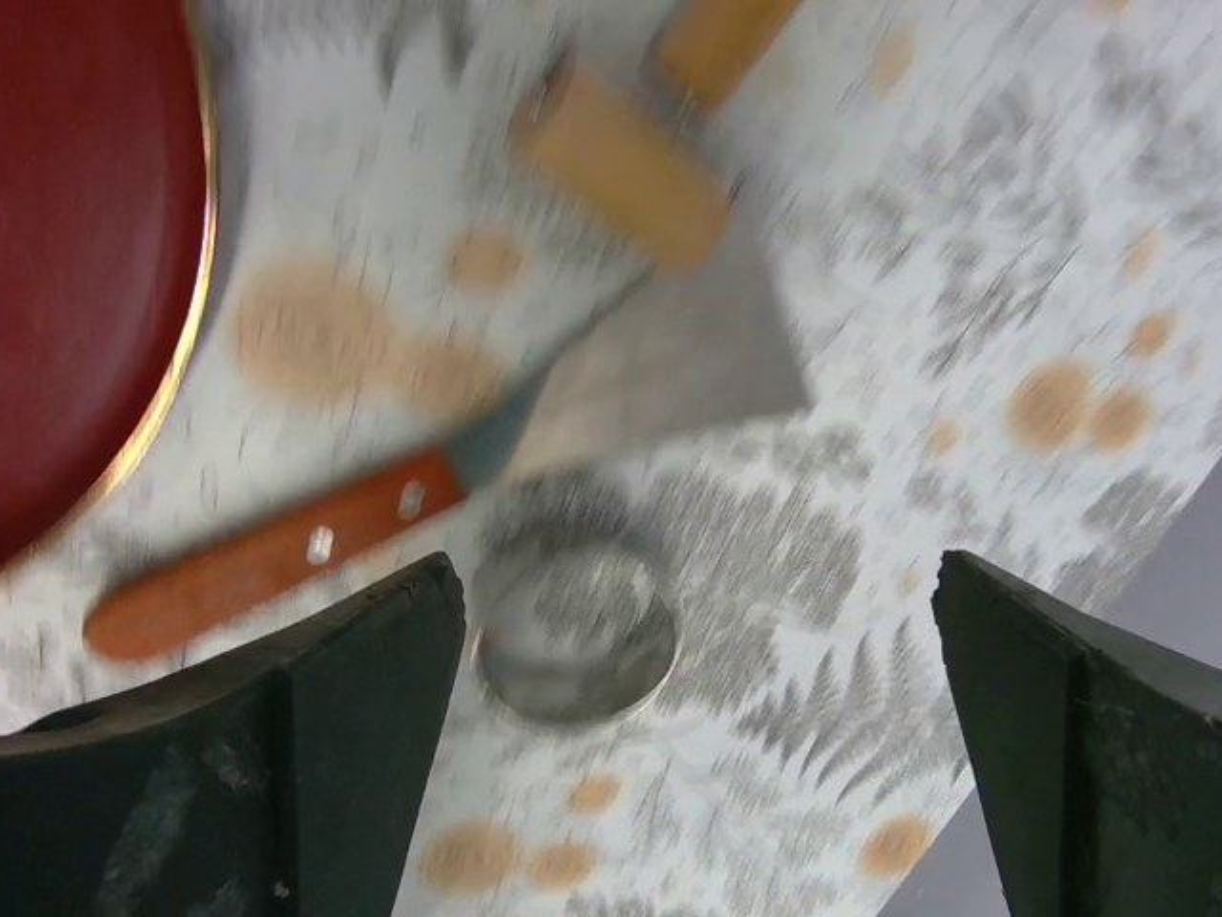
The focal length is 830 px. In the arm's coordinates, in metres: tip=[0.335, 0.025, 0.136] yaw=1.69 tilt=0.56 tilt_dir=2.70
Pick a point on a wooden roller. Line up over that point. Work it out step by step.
Wooden roller: pixel (585, 138)
Spot straight below the gripper: (570, 367)
Error right in the picture ~ 0.002 m
Error up in the picture ~ 0.070 m
Picture right, in the arm's axes = (cos(yaw), sin(yaw)) = (cos(1.69), sin(1.69)) = (-0.119, 0.993)
Picture up, in the arm's axes = (-sin(yaw), cos(yaw)) = (-0.993, -0.119)
Move = error right * picture right + error up * picture up = 0.002 * (-0.119, 0.993) + 0.070 * (-0.993, -0.119) = (-0.070, -0.006) m
New position = tip + move = (0.335, 0.025) + (-0.070, -0.006) = (0.265, 0.019) m
Length of the move = sqrt((-0.070)**2 + (-0.006)**2) = 0.070 m
Lined up before moving (within 0.02 m)? 0.070 >= 0.02, so no
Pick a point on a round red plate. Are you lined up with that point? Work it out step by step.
Round red plate: pixel (44, 109)
Spot straight below the gripper: (570, 367)
Error right in the picture ~ -0.125 m
Error up in the picture ~ 0.078 m
Picture right, in the arm's axes = (cos(yaw), sin(yaw)) = (cos(1.69), sin(1.69)) = (-0.119, 0.993)
Picture up, in the arm's axes = (-sin(yaw), cos(yaw)) = (-0.993, -0.119)
Move = error right * picture right + error up * picture up = -0.125 * (-0.119, 0.993) + 0.078 * (-0.993, -0.119) = (-0.063, -0.133) m
New position = tip + move = (0.335, 0.025) + (-0.063, -0.133) = (0.272, -0.108) m
Length of the move = sqrt((-0.063)**2 + (-0.133)**2) = 0.147 m
Lined up (within 0.02 m)? 0.147 >= 0.02, so no
